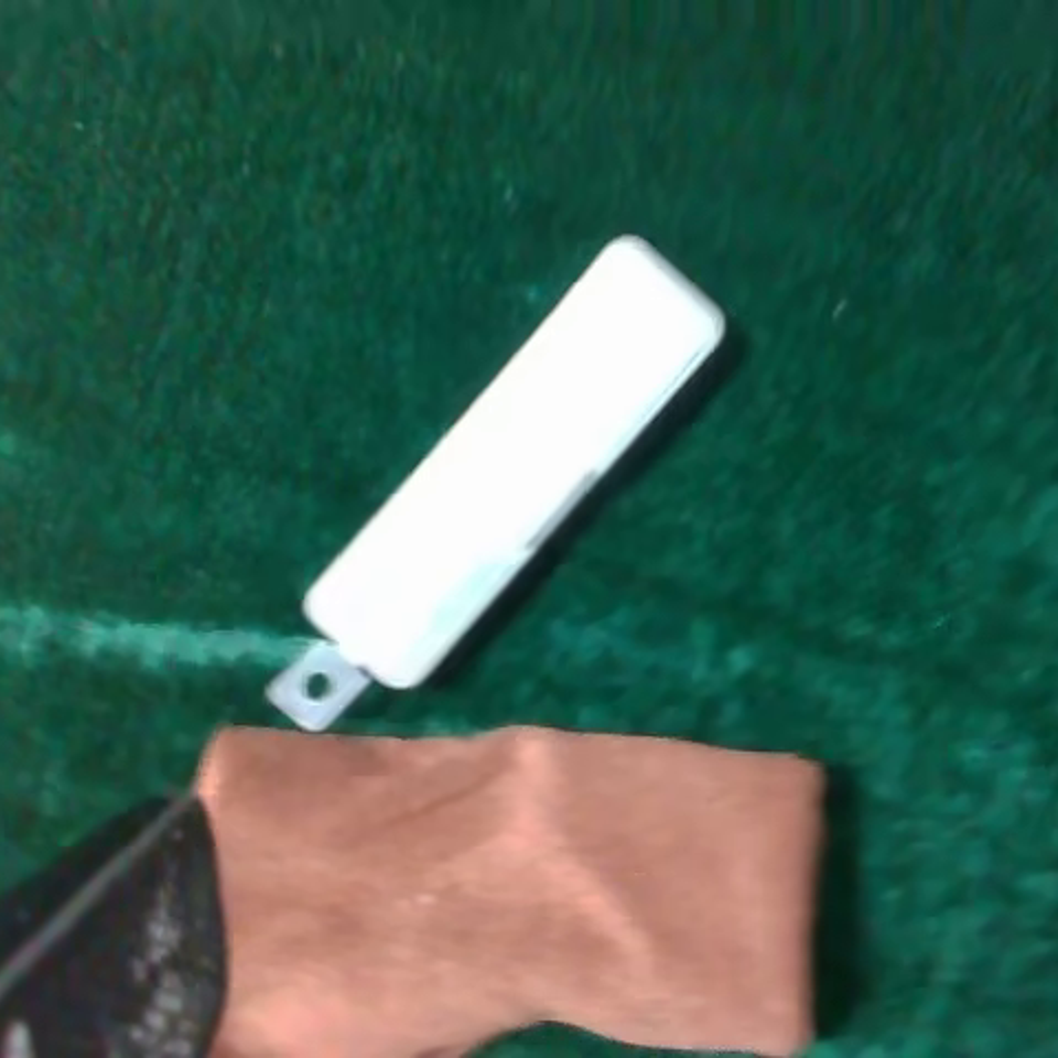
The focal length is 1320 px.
From the image, estimate how long the bar located at (516, 466) really is.
0.149 m

What's the actual width across the bar located at (516, 466)?
0.036 m

